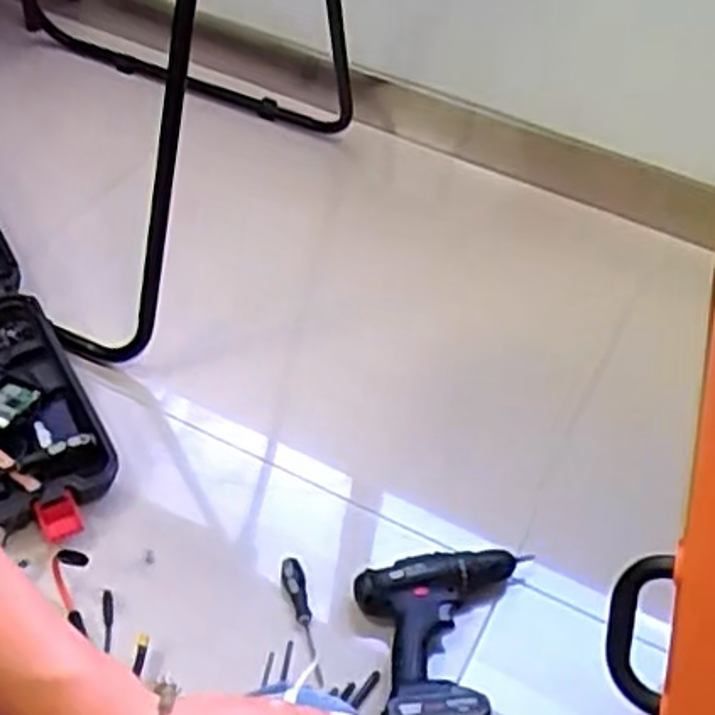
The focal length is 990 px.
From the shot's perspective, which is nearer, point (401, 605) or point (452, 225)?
point (401, 605)

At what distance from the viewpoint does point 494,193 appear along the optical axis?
156.6cm

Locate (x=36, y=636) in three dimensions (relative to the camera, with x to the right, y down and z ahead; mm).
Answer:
(-141, 122, 427)

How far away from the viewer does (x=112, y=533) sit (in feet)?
3.631

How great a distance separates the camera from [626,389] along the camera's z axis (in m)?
1.641

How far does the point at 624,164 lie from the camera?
139.7 centimetres

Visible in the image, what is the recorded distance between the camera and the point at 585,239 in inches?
60.80

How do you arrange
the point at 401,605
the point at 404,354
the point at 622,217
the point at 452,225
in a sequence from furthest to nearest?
the point at 404,354 > the point at 452,225 > the point at 622,217 > the point at 401,605

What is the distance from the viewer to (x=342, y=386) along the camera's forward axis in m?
2.055

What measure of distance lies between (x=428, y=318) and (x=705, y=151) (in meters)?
0.624

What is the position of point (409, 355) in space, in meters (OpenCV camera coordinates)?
(0.100, -0.003, 1.910)

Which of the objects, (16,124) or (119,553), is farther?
(16,124)

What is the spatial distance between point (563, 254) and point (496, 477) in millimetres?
526

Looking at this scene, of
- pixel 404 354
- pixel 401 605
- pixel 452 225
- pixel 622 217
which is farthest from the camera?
pixel 404 354

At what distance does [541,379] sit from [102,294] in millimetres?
779

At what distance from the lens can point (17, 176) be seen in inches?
68.89

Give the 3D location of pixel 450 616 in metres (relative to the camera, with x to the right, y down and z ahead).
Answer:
(0.099, 0.275, 1.049)

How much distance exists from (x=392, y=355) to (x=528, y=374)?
29.3cm

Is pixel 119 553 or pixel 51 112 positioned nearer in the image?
pixel 119 553

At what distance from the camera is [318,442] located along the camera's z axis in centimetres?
214.5

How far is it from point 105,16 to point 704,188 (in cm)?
106.1

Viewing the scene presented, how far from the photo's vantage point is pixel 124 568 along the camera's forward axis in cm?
110.1

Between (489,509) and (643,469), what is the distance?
1.262ft
